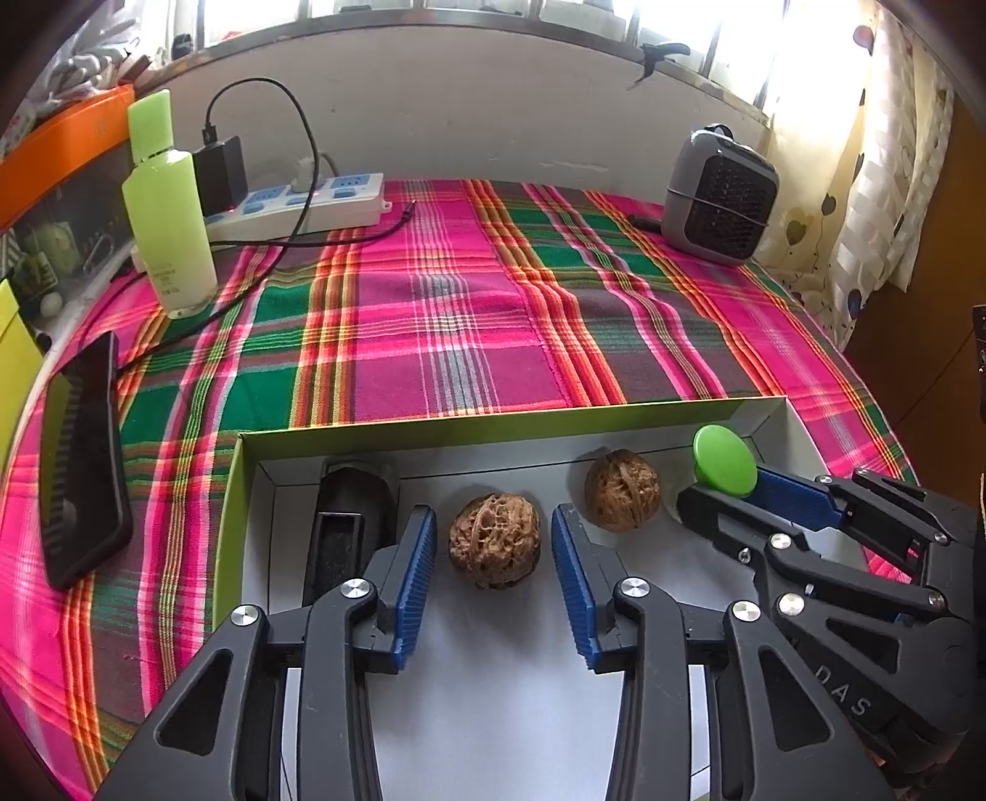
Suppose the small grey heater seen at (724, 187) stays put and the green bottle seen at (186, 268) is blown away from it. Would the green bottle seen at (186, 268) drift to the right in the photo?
No.
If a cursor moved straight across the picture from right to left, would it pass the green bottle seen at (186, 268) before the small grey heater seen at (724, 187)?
No.
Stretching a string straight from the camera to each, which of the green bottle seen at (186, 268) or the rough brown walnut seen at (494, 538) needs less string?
The rough brown walnut.
